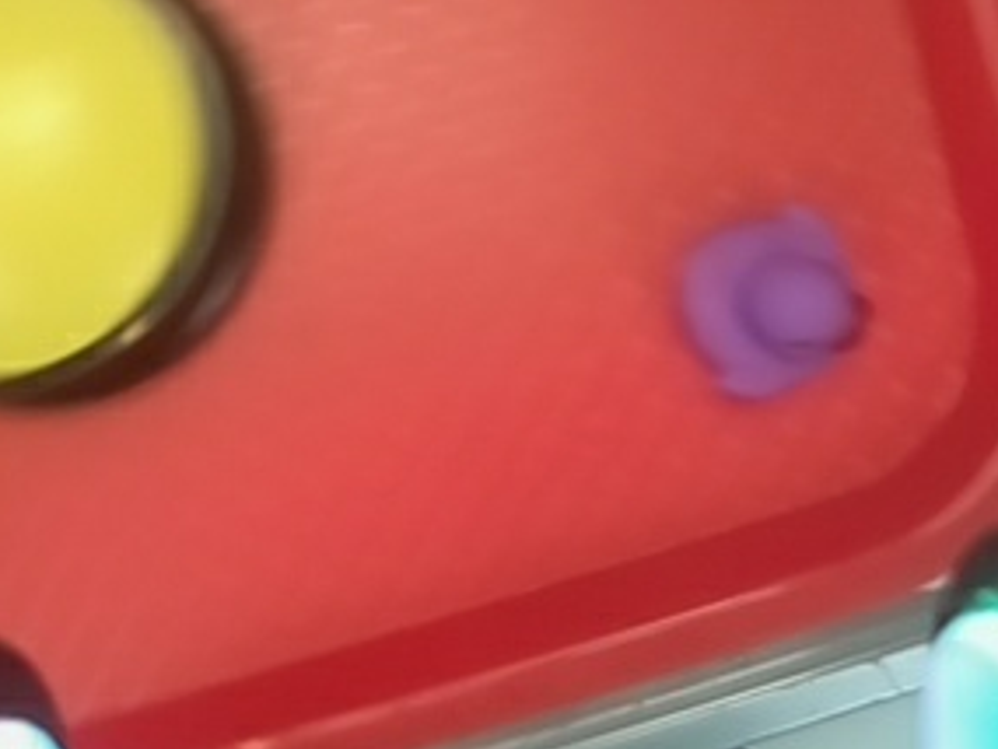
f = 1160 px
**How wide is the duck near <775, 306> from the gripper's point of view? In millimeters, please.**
31 millimeters

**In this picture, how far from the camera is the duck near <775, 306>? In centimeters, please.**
20.4 centimeters

